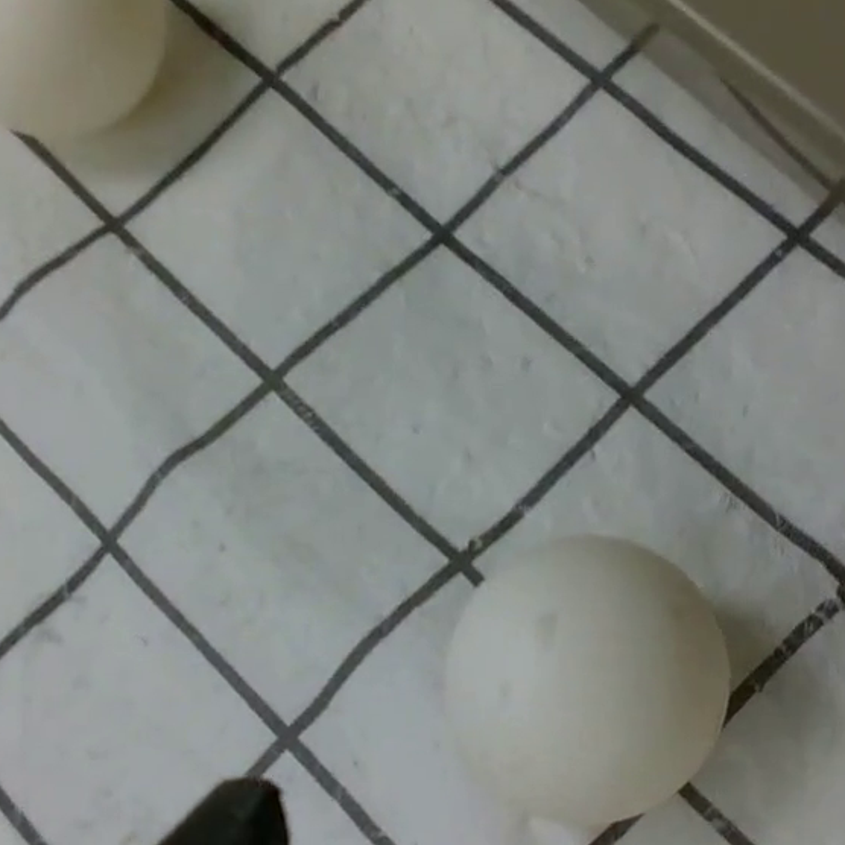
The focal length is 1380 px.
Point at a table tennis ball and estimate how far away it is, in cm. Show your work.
Position in the image: (587, 687)
Opposite edges: (460, 745), (715, 618)
Span in pixels = √((715 − 460)² + (745 − 618)²) = 285 px
True span ≈ 3.9 cm
Depth = focal length × true span / span in pixels = 1380 × 3.9 / 285 = 18.9 cm
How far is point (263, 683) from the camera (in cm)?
22.0
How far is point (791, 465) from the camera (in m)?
0.219
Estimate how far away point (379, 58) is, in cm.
25.7
